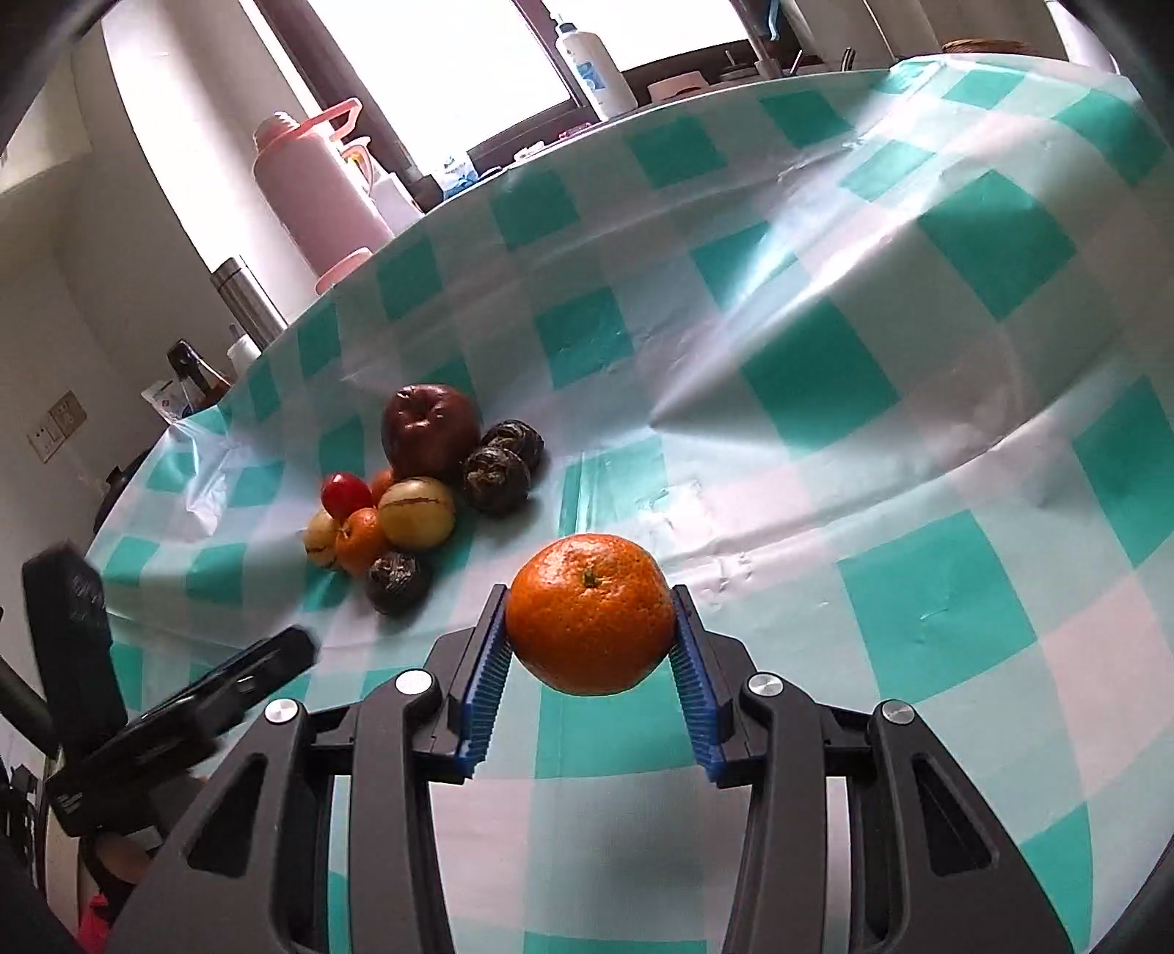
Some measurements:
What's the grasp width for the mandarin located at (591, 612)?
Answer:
roughly 4.2 centimeters
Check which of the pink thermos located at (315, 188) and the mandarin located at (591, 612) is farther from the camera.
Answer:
the pink thermos
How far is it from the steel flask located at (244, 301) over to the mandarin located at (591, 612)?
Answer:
roughly 73.9 centimeters
